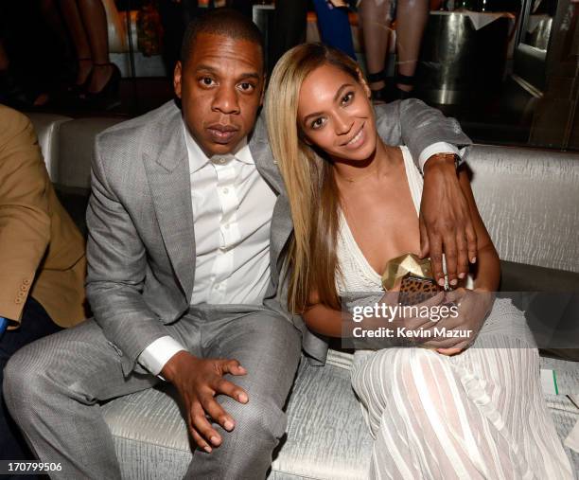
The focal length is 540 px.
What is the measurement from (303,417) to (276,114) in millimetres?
801

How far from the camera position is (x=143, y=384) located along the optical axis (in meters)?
1.51

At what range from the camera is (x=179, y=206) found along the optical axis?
1.40 meters

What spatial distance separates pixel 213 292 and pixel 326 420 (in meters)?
0.47

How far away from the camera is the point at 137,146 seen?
1393 millimetres

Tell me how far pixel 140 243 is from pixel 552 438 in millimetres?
1124

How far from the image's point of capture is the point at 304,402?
1.49 metres

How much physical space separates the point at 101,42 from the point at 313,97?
2.31 metres

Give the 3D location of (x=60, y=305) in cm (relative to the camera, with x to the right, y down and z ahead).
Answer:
(-73, 21, 174)

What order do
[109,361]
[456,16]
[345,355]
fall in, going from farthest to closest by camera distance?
1. [456,16]
2. [345,355]
3. [109,361]

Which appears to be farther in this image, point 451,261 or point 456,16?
point 456,16

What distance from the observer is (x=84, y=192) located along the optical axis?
2.04 metres

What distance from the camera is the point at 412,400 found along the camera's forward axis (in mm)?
1163

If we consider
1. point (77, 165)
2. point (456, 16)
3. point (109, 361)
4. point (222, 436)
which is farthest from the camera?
point (456, 16)

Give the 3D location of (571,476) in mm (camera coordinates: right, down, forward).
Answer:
(611, 511, 1177)

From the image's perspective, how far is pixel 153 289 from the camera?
155 cm

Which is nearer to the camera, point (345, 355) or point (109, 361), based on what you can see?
point (109, 361)

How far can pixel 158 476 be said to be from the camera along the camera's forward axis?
1.39m

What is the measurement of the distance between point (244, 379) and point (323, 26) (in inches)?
77.9

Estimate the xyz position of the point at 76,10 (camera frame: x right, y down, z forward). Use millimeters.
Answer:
(-1303, -1398, 3324)

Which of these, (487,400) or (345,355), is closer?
(487,400)

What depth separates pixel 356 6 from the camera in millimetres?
2648

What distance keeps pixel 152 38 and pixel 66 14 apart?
0.69m
